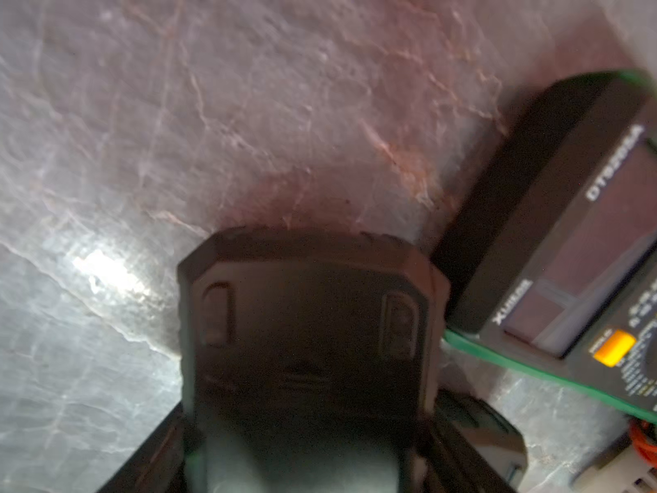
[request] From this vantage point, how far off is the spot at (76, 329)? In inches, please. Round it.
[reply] 3
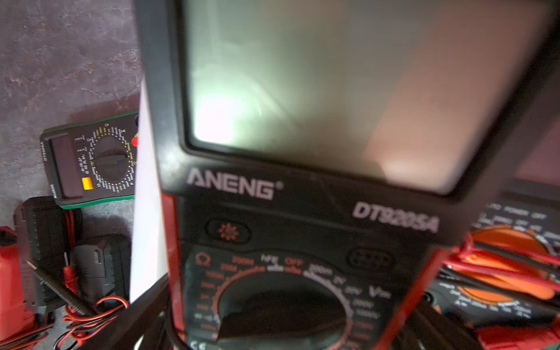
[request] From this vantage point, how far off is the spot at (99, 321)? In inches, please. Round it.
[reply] 8
